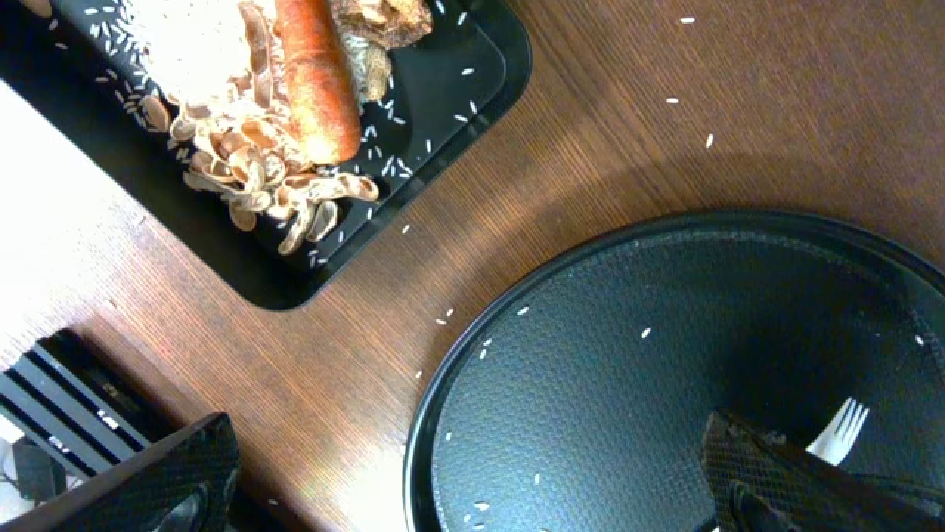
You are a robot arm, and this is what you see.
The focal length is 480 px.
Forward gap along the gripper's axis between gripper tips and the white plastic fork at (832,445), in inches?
About 5.7 in
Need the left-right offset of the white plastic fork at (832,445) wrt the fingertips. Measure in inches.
Right by 8.8 in
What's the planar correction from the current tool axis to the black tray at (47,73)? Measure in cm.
Left by 22.4 cm; up by 5.4 cm
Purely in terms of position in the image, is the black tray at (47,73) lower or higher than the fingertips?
Higher
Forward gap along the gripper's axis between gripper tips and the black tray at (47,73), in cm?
About 19.8 cm
